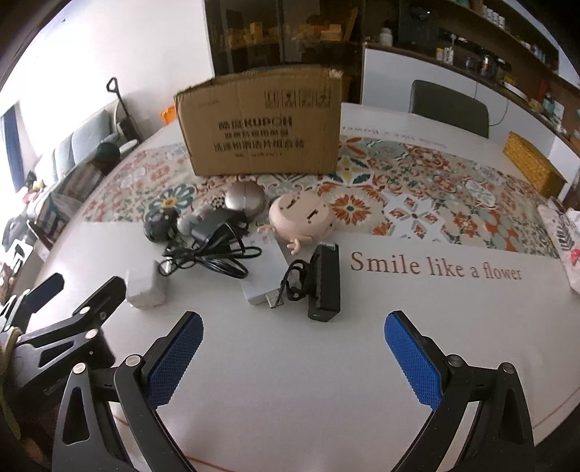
**If the ratio of the length of the brown cardboard box at x=274, y=120 to the length of the black plug adapter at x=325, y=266 were reported as greater than 1, would that be an error?**
no

**Would the gripper need to open wider for the black plug adapter than for the brown cardboard box at x=274, y=120?**
no

